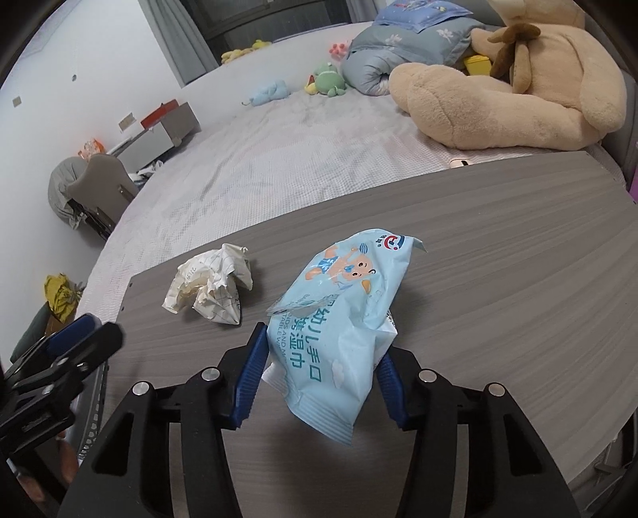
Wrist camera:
Given the grey wooden table at pixel column 498, row 279 and the point at column 209, row 140, return the one farther from the camera.
the point at column 209, row 140
Has the crumpled white paper ball at pixel column 211, row 285 got more than 5.3 in of space between it and the camera? True or false?
true
Say which is nearer to the lens: the light blue wet-wipe packet at pixel column 338, row 311 or the point at column 304, row 204.
the light blue wet-wipe packet at pixel column 338, row 311
From the camera, how far is the point at column 134, row 176? (in inches)
approx. 43.7 in
Depth reading at the point at column 173, row 116? (in inches)
approx. 42.3 in
